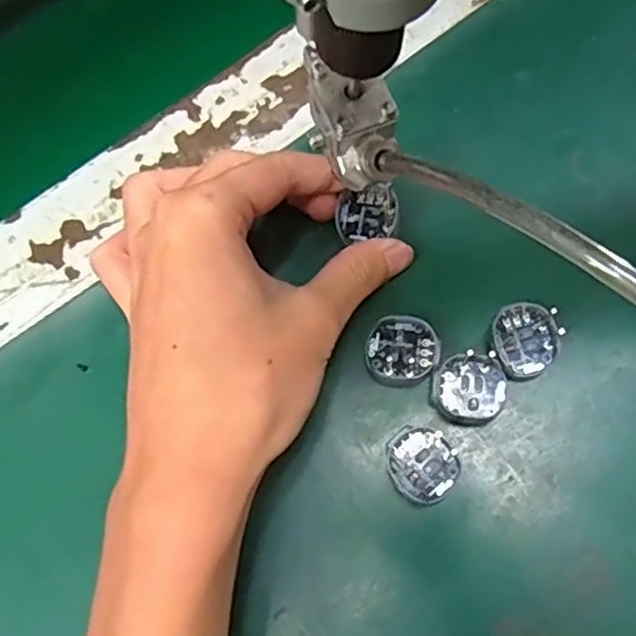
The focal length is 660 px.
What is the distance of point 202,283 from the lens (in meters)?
0.208

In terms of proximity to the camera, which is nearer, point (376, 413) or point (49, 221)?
point (376, 413)

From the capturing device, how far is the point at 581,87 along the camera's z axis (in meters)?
0.277

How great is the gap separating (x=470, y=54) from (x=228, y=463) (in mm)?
210

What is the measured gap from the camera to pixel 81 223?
11.50 inches

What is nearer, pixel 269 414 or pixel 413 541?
pixel 269 414

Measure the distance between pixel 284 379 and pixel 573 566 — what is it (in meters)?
0.126

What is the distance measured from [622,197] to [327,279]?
135mm

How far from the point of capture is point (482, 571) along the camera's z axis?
0.756 ft

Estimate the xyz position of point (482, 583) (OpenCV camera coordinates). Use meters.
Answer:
(0.061, 0.097, 0.229)

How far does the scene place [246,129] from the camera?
0.299 meters

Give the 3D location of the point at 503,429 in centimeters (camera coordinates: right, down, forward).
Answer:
(7.2, 4.3, 24.3)

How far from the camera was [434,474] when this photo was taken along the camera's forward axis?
0.236m

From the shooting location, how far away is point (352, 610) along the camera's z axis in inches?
9.14

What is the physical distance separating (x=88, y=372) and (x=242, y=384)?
100 mm

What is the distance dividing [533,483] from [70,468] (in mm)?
177

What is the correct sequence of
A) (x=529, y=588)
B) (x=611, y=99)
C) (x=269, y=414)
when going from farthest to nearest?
(x=611, y=99) → (x=529, y=588) → (x=269, y=414)

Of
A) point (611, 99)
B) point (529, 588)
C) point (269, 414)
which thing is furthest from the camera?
point (611, 99)

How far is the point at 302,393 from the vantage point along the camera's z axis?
0.216 meters

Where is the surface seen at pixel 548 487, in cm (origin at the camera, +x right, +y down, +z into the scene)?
(8.8, 6.4, 23.6)

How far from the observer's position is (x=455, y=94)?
0.294 m

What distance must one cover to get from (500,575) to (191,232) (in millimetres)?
160
